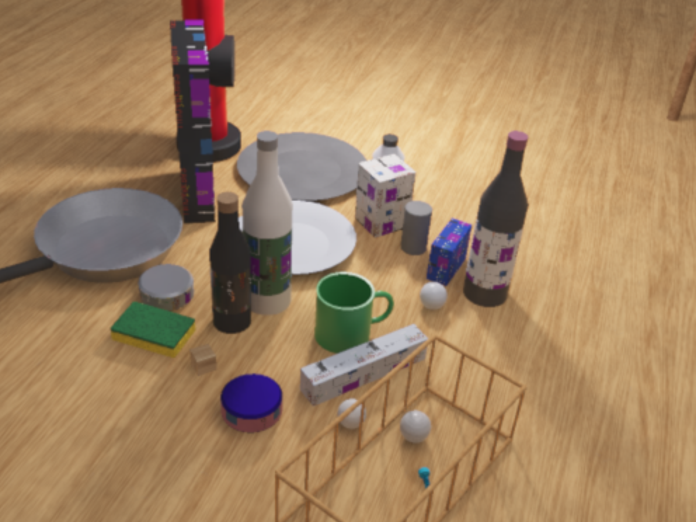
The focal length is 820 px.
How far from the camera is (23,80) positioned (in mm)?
1897

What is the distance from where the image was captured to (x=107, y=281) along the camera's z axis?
133.8cm

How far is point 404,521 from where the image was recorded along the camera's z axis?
89.6cm

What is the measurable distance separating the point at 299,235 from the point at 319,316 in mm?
286

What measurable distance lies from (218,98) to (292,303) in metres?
0.51

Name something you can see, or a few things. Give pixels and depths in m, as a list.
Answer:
- box [448,251]: 1.346 m
- ball [416,427]: 1.086 m
- mug [341,322]: 1.202 m

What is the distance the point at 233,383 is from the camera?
3.716ft

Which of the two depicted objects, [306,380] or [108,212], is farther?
[108,212]

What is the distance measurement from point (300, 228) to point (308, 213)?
3.7cm

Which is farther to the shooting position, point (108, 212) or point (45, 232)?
point (108, 212)

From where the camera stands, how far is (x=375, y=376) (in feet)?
3.92

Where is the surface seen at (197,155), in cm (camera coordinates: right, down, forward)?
(-25.8, -18.1, 140.6)

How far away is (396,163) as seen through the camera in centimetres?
146.7

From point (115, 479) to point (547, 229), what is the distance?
908 mm

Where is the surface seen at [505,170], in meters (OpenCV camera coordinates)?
(0.237, -0.136, 1.221)

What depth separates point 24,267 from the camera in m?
1.28

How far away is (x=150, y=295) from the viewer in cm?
127.6

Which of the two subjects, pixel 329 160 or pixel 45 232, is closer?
pixel 45 232
